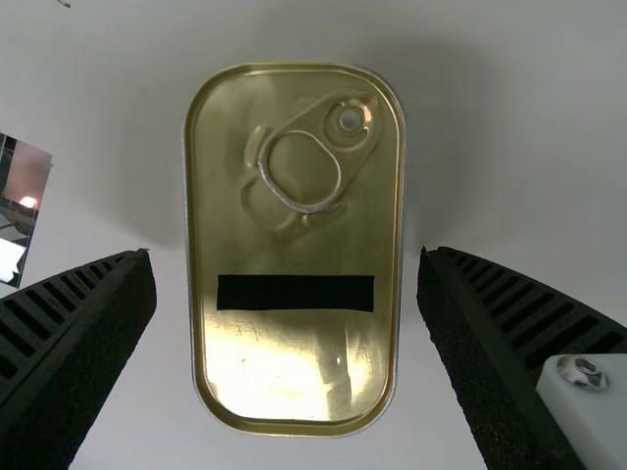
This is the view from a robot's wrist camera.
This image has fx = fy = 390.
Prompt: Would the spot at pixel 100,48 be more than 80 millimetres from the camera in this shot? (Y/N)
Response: Y

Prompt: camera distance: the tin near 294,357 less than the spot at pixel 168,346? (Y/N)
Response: Y

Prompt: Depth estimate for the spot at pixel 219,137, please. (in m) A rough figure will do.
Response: 0.11 metres

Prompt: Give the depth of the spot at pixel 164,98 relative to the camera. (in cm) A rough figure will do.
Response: 15 centimetres

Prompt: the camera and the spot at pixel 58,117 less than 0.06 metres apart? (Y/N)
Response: N

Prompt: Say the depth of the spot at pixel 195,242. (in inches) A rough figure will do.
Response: 4 inches

